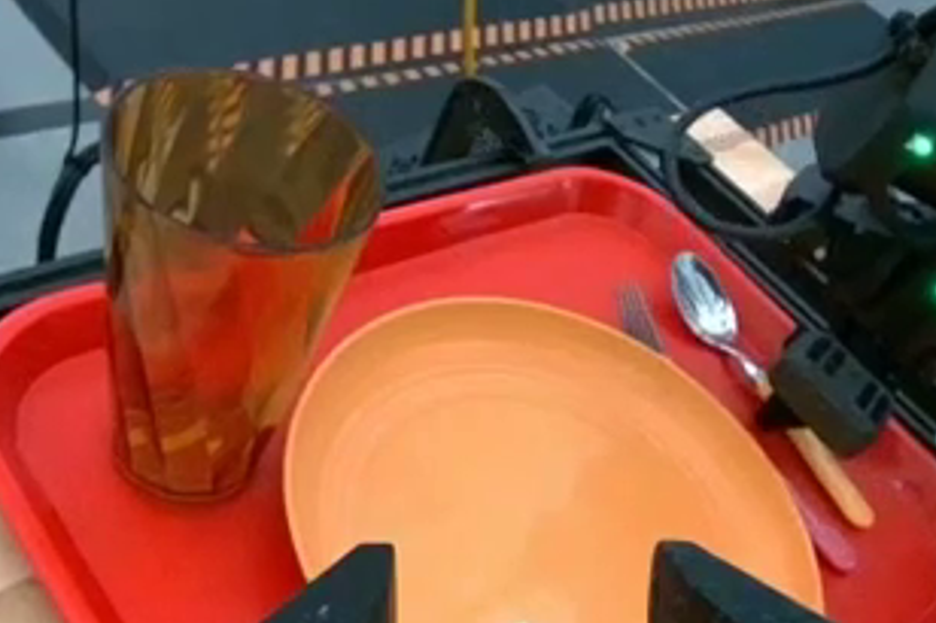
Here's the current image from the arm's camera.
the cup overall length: 6 in
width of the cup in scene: 3 in
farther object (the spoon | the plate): The spoon
